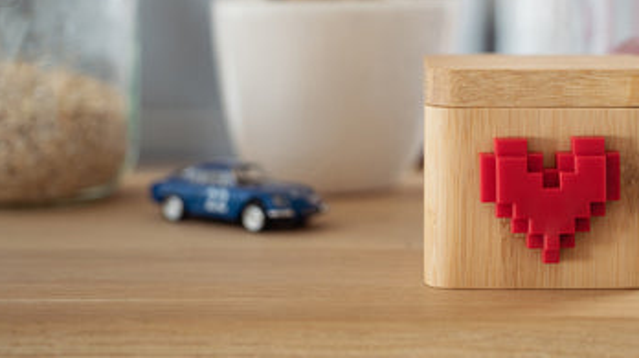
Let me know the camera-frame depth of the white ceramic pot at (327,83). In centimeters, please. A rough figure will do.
85

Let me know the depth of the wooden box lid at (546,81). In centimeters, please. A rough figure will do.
68

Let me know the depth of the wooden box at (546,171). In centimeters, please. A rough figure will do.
67

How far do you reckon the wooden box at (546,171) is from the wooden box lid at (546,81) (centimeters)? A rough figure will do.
4

